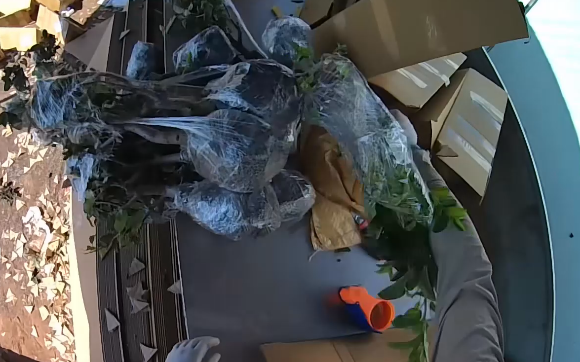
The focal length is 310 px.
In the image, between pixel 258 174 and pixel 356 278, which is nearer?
pixel 258 174

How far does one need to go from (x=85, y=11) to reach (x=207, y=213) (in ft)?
7.576

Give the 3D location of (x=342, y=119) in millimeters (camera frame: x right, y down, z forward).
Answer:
(81, -91, 446)

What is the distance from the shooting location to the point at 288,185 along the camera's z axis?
65.9 cm

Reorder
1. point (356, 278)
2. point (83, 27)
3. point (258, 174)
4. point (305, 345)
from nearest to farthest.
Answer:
point (258, 174) → point (305, 345) → point (356, 278) → point (83, 27)

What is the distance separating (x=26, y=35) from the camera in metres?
1.398

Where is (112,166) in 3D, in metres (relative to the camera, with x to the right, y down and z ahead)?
(-0.377, -0.036, 0.574)

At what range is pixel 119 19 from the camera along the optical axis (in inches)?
45.61

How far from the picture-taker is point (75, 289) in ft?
3.739

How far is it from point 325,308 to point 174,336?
1.524 ft

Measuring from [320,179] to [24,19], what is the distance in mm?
2458

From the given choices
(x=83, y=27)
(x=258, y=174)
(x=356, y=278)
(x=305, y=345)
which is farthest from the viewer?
(x=83, y=27)

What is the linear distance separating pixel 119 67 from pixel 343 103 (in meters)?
1.073

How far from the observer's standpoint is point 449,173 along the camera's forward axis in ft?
2.610

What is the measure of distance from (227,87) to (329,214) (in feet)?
1.317

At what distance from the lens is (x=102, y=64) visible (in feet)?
3.579

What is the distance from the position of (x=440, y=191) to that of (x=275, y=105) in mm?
307

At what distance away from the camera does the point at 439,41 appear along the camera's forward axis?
542 millimetres

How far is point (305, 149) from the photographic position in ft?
2.651

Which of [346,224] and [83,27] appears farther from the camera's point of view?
[83,27]

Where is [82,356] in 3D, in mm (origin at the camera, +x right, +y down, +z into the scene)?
(-973, 865, 1040)

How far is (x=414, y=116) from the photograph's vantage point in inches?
30.25

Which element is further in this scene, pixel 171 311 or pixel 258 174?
pixel 171 311
